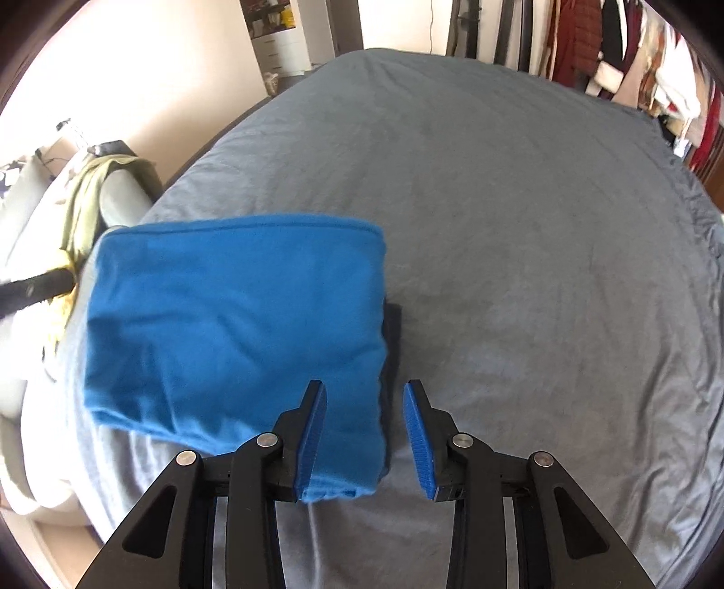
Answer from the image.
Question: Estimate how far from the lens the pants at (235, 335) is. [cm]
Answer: Approx. 17.0 cm

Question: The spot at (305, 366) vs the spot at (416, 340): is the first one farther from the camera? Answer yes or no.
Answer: No

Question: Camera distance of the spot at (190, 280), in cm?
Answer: Approx. 16.9 cm

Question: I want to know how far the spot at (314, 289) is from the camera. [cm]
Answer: Approx. 17.8 cm

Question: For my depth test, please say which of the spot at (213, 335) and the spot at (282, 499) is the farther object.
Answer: The spot at (213, 335)

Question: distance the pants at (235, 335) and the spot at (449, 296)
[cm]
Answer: Approx. 22.3 cm

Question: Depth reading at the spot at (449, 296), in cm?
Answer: Approx. 29.7 cm

